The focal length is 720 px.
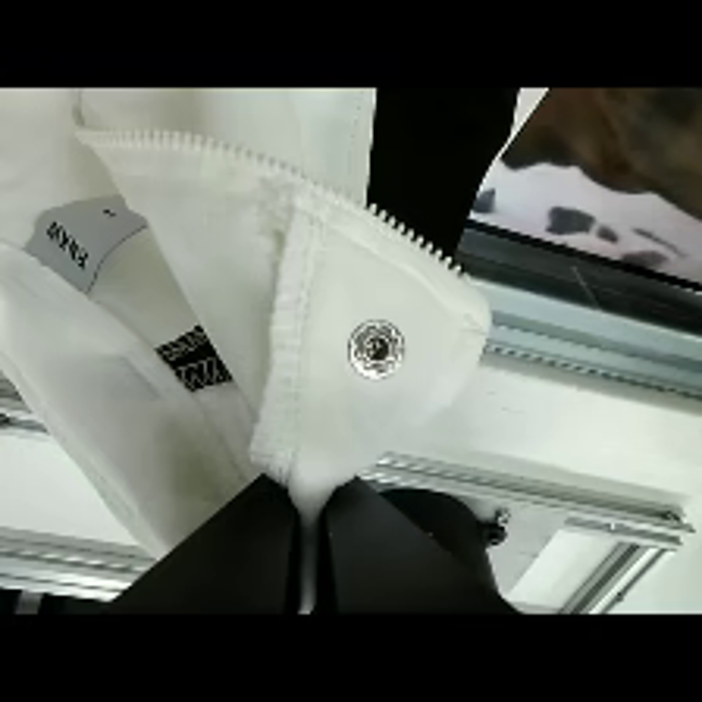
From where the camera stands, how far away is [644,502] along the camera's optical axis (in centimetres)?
50.7

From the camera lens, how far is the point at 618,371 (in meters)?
0.453

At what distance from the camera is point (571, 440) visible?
18.35 inches

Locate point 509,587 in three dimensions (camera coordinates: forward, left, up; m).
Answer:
(0.574, -0.163, -0.158)

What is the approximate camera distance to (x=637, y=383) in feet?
1.503

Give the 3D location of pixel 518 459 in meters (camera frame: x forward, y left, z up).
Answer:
(0.476, -0.142, -0.046)

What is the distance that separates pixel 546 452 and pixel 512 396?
5.8 centimetres

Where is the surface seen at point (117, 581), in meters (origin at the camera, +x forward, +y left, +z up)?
(0.533, 0.139, -0.142)

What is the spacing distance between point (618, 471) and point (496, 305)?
0.525ft

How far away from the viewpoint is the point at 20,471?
1.512 ft

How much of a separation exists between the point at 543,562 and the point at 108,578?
33.1 cm

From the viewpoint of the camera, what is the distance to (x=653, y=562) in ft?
1.777

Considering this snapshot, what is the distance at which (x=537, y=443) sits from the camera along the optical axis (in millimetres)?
468

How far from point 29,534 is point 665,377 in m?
0.440

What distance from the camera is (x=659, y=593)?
56.9 centimetres

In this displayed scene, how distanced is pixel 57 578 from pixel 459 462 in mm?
301

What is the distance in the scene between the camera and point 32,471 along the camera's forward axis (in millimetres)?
462

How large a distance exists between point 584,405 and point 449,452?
3.47 inches
